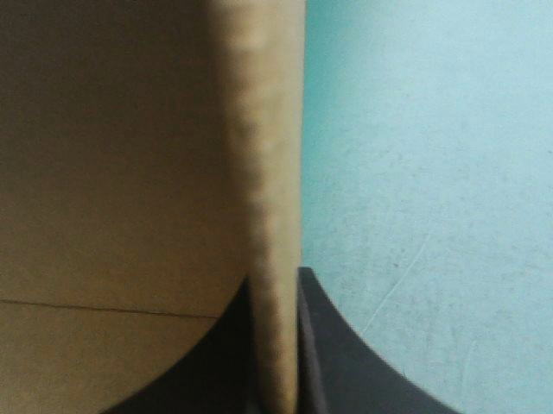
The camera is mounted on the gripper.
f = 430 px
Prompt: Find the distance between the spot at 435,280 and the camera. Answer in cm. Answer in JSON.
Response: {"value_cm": 21.2}

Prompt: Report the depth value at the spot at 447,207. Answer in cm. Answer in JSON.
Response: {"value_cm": 23.2}

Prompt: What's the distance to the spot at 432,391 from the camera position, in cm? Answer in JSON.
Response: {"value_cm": 18.8}

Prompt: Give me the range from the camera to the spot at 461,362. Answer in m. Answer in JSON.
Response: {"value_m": 0.192}

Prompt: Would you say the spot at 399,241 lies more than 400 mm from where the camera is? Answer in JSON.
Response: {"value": false}

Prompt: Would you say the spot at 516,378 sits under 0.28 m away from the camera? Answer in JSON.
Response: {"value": true}

